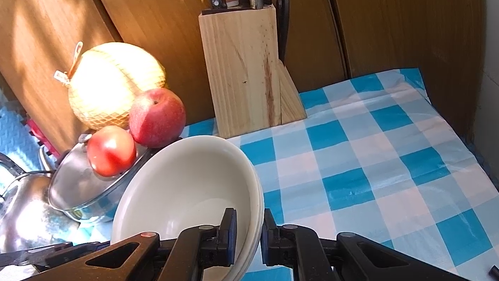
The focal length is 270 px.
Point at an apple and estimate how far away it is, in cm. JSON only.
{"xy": [156, 120], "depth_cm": 33.9}
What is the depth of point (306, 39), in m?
0.43
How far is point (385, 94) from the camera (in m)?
0.42
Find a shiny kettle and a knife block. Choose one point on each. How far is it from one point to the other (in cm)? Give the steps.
Shiny kettle: pixel (24, 221), depth ≈ 35.6 cm
Knife block: pixel (253, 89), depth ≈ 41.4 cm
Difference in the image plane ≈ 48.6 cm
Depth difference = 41.4 − 35.6 = 5.8 cm
Total distance = √(difference in the image plane² + depth difference²) = √(48.6² + 5.8²) = 48.9 cm
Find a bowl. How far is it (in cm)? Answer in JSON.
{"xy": [186, 187], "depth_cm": 18.1}
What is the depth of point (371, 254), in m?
0.08
